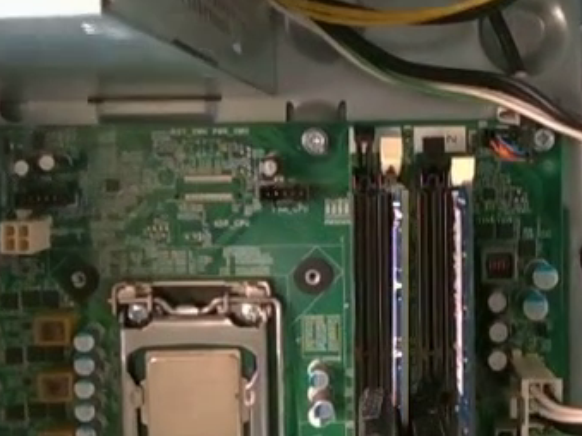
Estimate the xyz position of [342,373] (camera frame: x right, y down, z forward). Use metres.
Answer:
(0.017, 0.049, 0.223)

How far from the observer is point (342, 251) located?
8.64 inches

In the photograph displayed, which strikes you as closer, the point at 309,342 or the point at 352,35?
the point at 352,35

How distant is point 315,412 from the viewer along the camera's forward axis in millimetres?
223

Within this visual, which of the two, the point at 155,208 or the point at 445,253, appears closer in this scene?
the point at 445,253

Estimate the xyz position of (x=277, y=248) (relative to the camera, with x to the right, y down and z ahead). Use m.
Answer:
(-0.004, 0.009, 0.221)

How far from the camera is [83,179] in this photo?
0.740 ft

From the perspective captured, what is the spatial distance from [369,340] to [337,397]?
0.023 meters

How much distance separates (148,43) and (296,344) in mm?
142

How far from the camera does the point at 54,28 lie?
0.281ft

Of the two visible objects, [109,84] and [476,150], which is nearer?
[109,84]

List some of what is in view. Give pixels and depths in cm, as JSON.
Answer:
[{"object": "motherboard", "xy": [227, 215], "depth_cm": 22.2}, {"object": "processor socket", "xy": [194, 392], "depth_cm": 22.3}]

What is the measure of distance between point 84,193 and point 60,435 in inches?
3.01

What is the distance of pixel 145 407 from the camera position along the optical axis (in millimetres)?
226

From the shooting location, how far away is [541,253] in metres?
0.213

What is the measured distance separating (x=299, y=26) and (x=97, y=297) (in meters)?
0.110

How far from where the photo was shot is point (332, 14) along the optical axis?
0.193m

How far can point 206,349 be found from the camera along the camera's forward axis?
223 mm
